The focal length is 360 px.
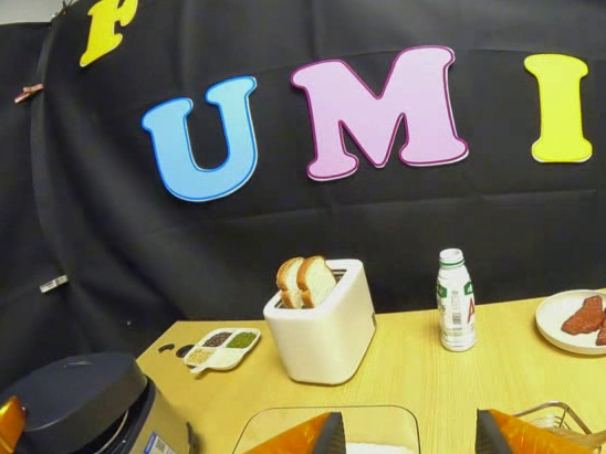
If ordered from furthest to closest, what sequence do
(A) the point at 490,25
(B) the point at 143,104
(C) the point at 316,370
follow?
(B) the point at 143,104 → (A) the point at 490,25 → (C) the point at 316,370

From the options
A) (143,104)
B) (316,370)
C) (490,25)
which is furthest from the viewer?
(143,104)

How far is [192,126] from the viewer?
33.27 inches

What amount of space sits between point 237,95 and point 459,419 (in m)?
0.869

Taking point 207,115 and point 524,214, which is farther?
point 207,115

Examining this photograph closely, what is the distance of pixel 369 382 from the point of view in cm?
53.7

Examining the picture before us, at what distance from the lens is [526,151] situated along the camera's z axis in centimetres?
67.7

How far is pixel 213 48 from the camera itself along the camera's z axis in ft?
2.572

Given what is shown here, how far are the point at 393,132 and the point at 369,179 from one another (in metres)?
0.133

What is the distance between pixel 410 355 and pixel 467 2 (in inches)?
35.92

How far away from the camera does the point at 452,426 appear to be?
0.377 meters

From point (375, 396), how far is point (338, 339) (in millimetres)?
121

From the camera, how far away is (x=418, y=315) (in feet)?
2.350

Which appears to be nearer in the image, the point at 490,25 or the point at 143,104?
the point at 490,25

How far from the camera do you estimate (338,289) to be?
0.581m

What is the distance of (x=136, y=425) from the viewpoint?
0.320 metres

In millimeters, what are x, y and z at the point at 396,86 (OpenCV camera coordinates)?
(186, -362, 720)

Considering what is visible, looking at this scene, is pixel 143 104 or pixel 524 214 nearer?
pixel 524 214

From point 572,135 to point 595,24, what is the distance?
39.4 centimetres

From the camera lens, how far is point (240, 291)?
3.071 ft

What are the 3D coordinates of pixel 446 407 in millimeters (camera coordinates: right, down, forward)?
(194, 299, 422)

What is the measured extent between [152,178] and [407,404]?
2.780ft

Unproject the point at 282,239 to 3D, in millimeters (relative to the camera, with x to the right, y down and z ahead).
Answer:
(-51, 33, 870)
